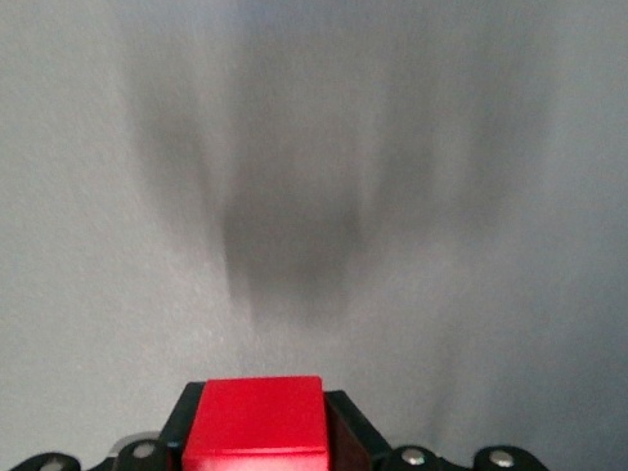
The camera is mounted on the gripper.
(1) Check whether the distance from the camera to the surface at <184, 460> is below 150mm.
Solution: yes
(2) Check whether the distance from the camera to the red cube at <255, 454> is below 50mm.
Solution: no
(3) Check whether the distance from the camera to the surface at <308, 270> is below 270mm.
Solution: yes
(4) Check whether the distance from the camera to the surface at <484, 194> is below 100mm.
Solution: no
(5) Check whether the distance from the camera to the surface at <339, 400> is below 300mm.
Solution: yes
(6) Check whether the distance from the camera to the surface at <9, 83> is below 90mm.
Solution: no
